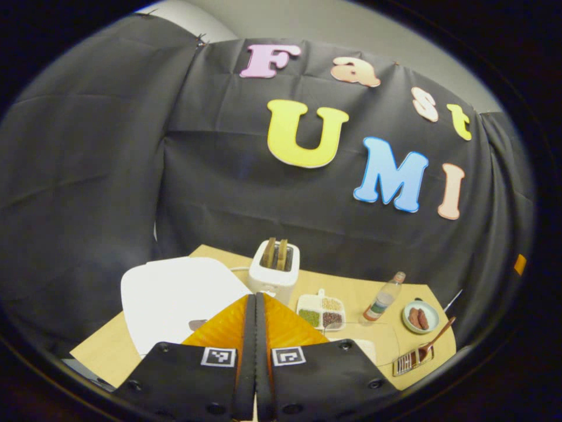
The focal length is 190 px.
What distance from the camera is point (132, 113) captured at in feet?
1.71

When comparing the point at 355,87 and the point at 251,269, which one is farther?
the point at 355,87

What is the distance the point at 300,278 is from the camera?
74.5cm

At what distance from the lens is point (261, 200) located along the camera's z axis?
82.4cm

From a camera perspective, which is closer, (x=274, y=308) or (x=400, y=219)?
(x=274, y=308)

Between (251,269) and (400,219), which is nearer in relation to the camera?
(251,269)

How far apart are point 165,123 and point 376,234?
1.21m

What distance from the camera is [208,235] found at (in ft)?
2.92

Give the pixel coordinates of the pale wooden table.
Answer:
(105, 355)

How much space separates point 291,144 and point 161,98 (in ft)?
2.31

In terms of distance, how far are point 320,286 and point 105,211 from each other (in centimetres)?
99.0

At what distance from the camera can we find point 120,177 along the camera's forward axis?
1.890 feet

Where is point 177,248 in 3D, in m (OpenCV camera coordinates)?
(-0.589, 0.246, 0.937)

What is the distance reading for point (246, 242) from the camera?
0.89 metres

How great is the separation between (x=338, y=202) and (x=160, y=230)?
968mm

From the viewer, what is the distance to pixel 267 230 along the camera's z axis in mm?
859

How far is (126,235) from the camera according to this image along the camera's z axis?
2.170ft

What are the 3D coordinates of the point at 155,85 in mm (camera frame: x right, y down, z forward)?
(-570, -710, 551)
